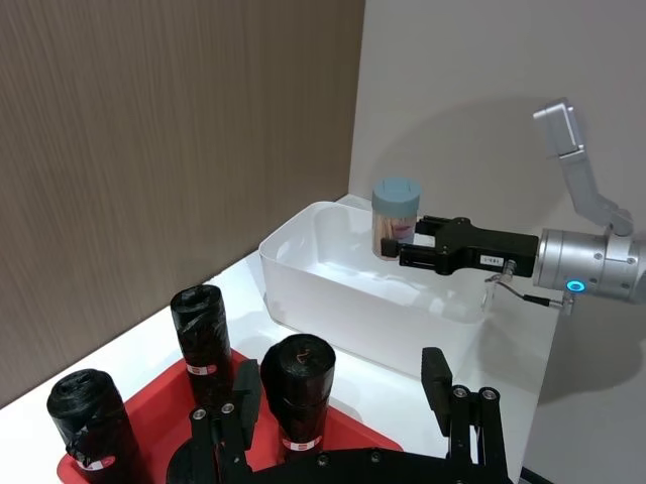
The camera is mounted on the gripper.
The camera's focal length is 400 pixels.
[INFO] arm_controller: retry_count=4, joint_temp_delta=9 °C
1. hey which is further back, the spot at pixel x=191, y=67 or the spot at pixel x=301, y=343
The spot at pixel x=191, y=67
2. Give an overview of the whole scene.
A white table sits between a wood-grain panel on the left and a pale wall on the right, with a white bin and a red tray on it. A silver robot arm with a black gripper reaches in from the right, gripping a clear container with a blue-grey lid at the bin. Another black gripper is open at the bottom of the view, near three cylinders wrapped in shiny black material in the red tray.
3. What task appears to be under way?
A robot arm seems to be moving a lidded container into or out of a white bin.
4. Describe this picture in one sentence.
A robot arm holds a clear container with a blue-grey lid over a white bin, while three black-wrapped cylinders stand in a red tray in the foreground.
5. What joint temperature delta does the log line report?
9 °C
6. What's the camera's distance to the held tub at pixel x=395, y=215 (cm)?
40.7cm
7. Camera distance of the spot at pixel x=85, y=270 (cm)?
47.3cm
